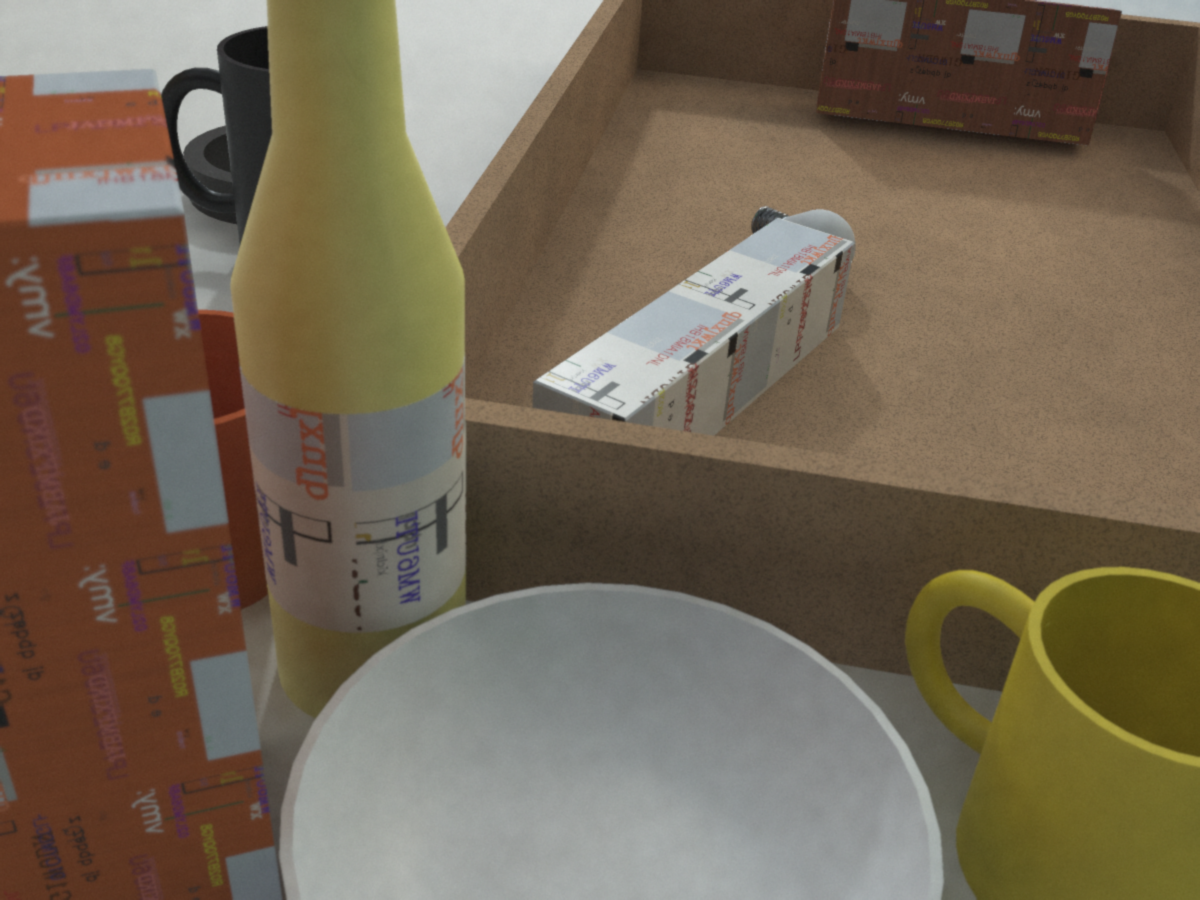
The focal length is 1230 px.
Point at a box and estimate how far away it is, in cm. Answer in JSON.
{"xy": [711, 336], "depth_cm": 49.0}
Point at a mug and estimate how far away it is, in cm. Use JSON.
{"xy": [1061, 758], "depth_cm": 29.7}
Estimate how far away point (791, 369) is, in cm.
56.4
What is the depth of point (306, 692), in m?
0.375
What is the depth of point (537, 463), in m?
0.389
